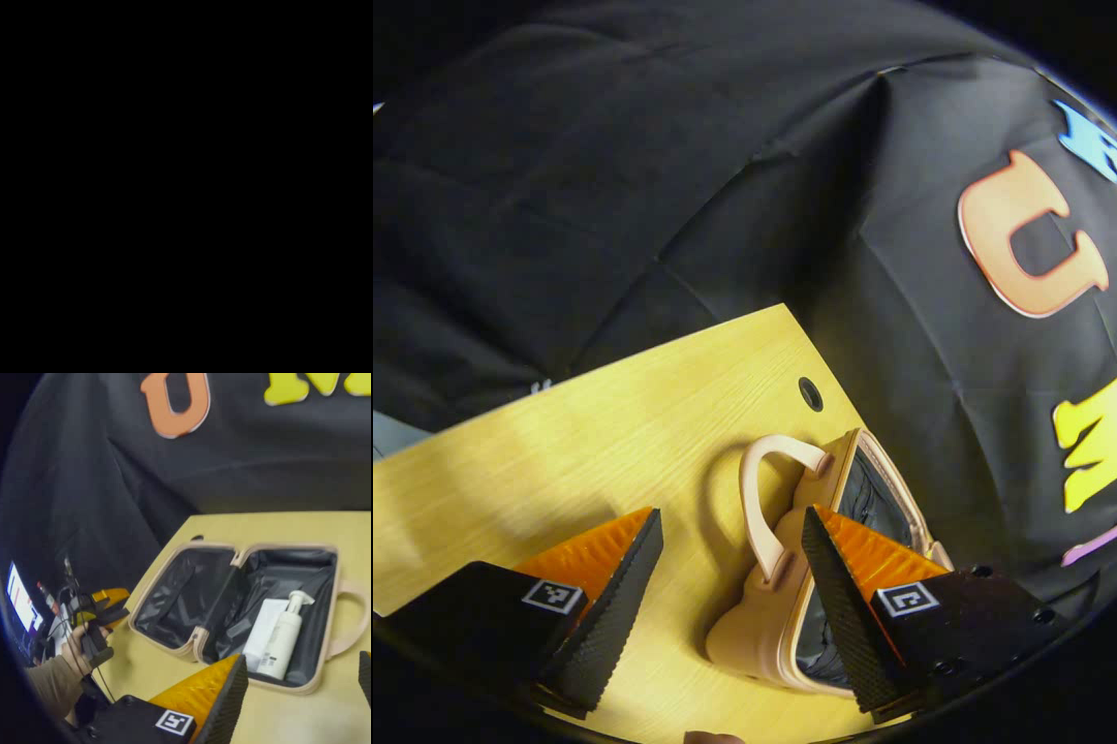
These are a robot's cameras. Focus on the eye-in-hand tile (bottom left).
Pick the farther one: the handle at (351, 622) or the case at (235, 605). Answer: It's the case.
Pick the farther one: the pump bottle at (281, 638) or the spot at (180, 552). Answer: It's the spot at (180, 552).
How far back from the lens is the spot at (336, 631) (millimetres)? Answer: 402 millimetres.
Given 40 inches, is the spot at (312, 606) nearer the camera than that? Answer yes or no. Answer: Yes
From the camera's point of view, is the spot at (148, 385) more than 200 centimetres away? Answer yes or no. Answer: No
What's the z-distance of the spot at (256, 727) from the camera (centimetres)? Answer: Maybe 35.4 centimetres.
